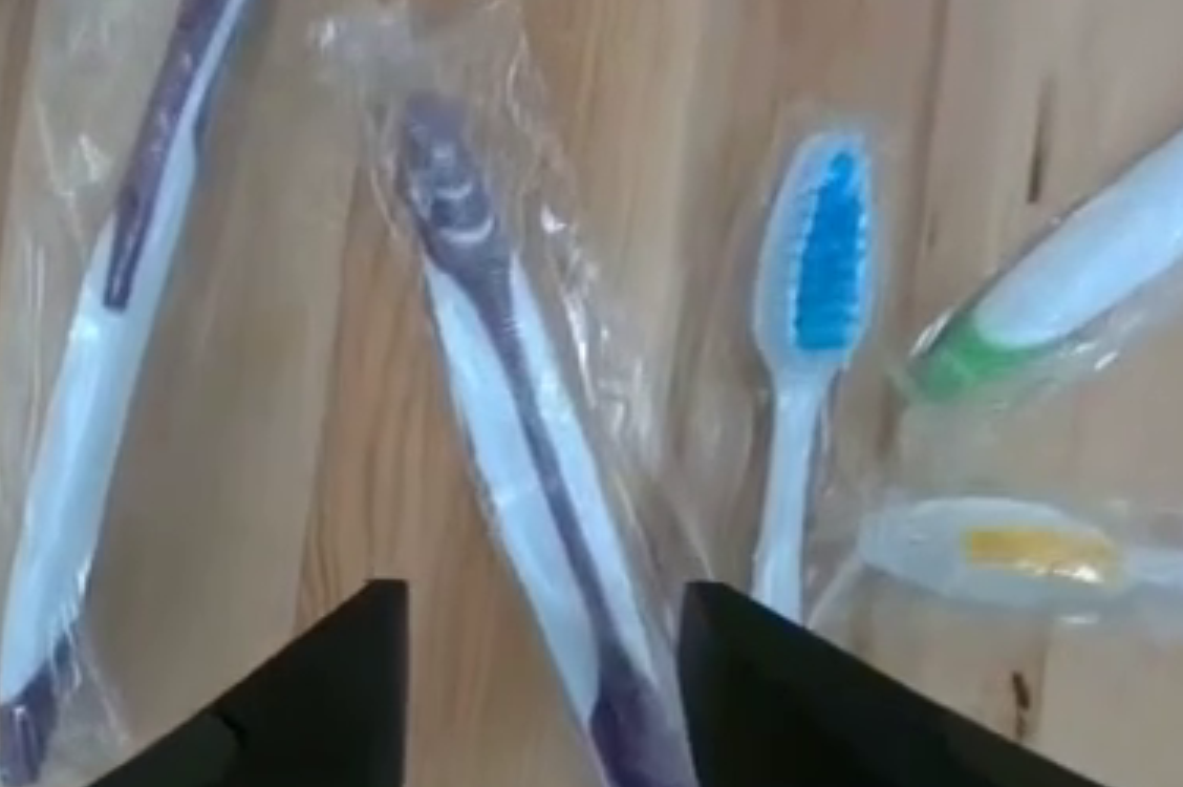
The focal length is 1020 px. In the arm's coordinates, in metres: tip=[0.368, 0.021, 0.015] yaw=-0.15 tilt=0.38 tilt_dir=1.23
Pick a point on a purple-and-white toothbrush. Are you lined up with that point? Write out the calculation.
Purple-and-white toothbrush: at (527, 558)
Spot straight below the gripper: (511, 590)
Error right in the picture ~ 0.001 m
Error up in the picture ~ 0.004 m
Picture right, in the arm's axes = (cos(yaw), sin(yaw)) = (cos(-0.15), sin(-0.15)) = (0.989, -0.149)
Picture up, in the arm's axes = (-sin(yaw), cos(yaw)) = (0.149, 0.989)
Move = error right * picture right + error up * picture up = 0.001 * (0.989, -0.149) + 0.004 * (0.149, 0.989) = (0.002, 0.004) m
Goal = tip + move = (0.368, 0.021) + (0.002, 0.004) = (0.370, 0.025) m
Distance to move = sqrt(0.002**2 + 0.004**2) = 0.004 m
Lined up (within 0.02 m)? 0.004 < 0.02, so yes
